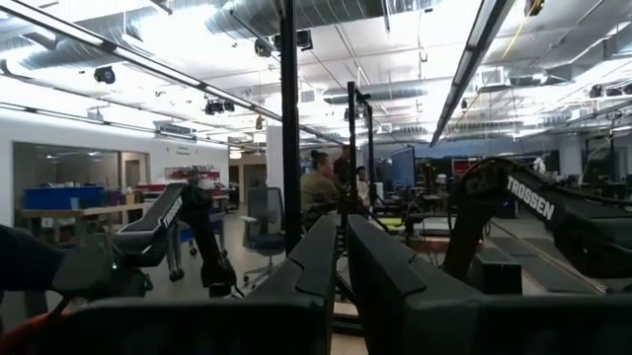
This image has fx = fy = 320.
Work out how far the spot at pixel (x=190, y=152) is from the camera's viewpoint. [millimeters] 5478 mm
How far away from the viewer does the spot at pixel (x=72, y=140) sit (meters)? 4.634 m
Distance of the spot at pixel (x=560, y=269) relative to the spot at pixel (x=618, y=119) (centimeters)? 290.9 cm
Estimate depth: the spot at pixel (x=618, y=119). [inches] 182.1 in
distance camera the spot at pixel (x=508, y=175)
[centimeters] 46.5 cm
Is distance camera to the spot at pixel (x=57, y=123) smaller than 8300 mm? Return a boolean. true
